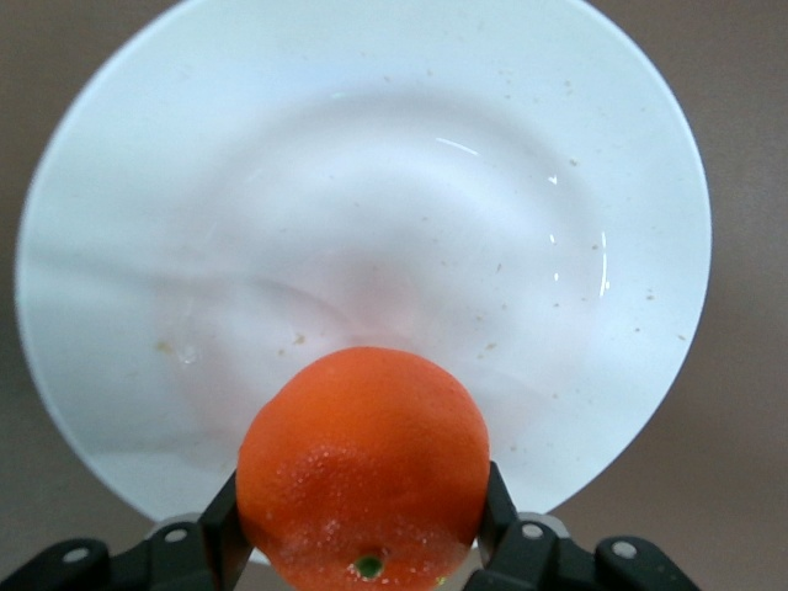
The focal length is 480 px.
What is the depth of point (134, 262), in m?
0.147
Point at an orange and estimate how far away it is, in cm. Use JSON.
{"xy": [362, 474], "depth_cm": 11.9}
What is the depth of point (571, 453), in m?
0.191
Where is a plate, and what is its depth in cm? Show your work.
Position in the image: (286, 184)
Edge pixels: (17, 260), (708, 260)
Apparent span = 708 - 17 = 691 px
Actual span ≈ 21.4 cm
Distance = focal length · actual span / apparent span = 480 · 21.4 / 691 = 14.9 cm
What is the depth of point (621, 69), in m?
0.136
